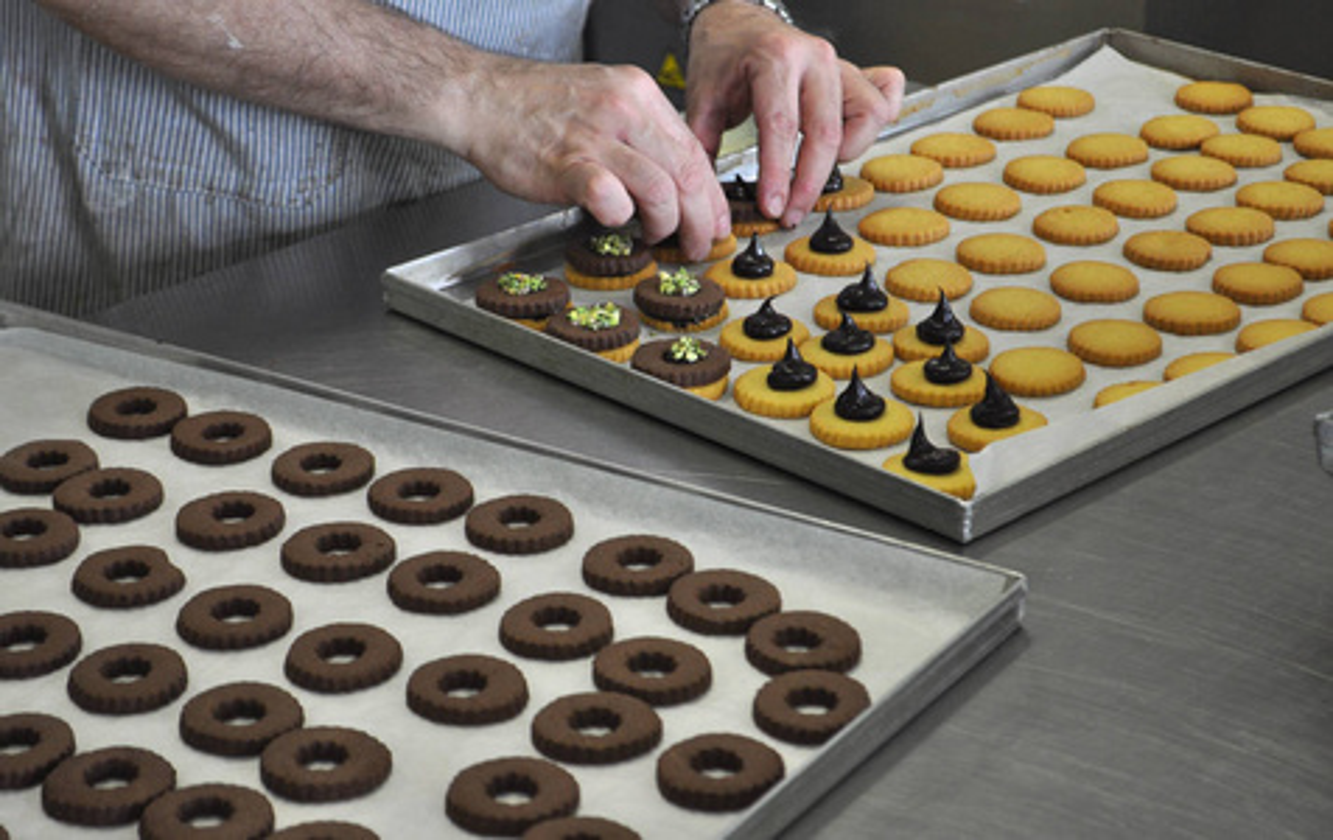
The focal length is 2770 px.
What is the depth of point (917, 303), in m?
1.54
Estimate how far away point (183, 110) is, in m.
1.66
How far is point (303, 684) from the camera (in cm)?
117.7
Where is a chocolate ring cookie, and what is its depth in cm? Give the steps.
Location: (107, 785)
Endpoints: (43, 802), (175, 771)
Apparent span = sqrt((175 - 43)^2 + (802 - 771)^2) = 136 px
True span: about 5.4 cm
Depth = focal length * true span / apparent span = 2770 * 5.4 / 136 = 110.0 cm
